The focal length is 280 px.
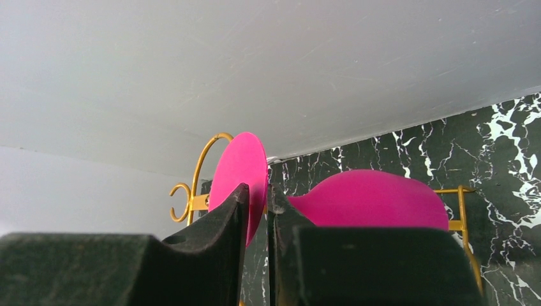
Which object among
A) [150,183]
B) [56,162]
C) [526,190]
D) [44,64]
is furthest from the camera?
[150,183]

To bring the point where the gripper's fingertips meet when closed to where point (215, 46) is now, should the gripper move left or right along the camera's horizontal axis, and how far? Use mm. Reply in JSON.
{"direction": "left", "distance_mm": 56}

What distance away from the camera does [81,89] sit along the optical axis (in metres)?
0.438

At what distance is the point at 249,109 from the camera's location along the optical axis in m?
0.463

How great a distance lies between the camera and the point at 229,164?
17.9 centimetres

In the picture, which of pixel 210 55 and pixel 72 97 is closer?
pixel 210 55

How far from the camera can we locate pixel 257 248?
2.205ft

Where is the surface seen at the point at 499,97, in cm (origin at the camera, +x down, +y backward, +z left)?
(-7.5, -35.2, -29.5)

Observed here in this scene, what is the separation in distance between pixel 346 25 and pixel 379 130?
0.825 feet

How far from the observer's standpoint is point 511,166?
0.334 m

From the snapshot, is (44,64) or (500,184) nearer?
(500,184)

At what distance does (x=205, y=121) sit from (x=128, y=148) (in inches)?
12.09

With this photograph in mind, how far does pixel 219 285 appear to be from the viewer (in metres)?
0.065

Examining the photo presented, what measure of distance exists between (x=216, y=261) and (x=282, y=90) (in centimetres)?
35.4

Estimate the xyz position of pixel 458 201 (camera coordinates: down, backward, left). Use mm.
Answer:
(61, -370, -253)

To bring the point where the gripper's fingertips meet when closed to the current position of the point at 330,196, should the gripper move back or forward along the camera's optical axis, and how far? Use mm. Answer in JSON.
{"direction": "forward", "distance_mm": 45}

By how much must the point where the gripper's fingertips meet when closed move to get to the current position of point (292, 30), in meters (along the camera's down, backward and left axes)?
(-0.146, -0.133, -0.030)

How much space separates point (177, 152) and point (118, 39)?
0.421m

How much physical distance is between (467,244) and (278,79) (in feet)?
1.055

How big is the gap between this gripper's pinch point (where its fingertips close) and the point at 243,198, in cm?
2.7

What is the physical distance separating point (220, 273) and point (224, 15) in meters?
0.266

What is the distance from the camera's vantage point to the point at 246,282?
0.679 meters

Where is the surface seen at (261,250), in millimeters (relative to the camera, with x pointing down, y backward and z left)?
(227, -659, 22)

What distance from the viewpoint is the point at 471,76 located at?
1.066 feet

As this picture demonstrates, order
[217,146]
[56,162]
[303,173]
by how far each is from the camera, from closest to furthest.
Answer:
[303,173], [217,146], [56,162]

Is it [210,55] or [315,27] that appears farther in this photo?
[210,55]

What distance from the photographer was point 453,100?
370 millimetres
